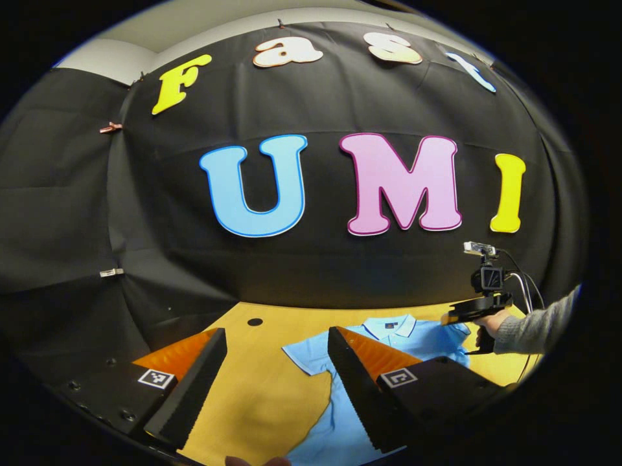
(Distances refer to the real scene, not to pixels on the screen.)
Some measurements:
Query: The spot at pixel column 193, row 289 is how far from the spot at pixel column 236, row 368?
Result: 45.2 cm
Query: Which of these is closer to the viewer: the spot at pixel column 260, row 309 or the spot at pixel column 184, row 228?
Result: the spot at pixel column 184, row 228
Query: Order the spot at pixel column 273, row 135 and the spot at pixel column 193, row 289 by distance to the camera: which is closest?
Result: the spot at pixel column 273, row 135
Query: Which of these is closer to the viewer: the spot at pixel column 236, row 368 or the spot at pixel column 399, row 296?
Result: the spot at pixel column 236, row 368
Query: Please tell me the depth of the spot at pixel column 287, row 320 as seen from the camera.
Result: 67.6 cm
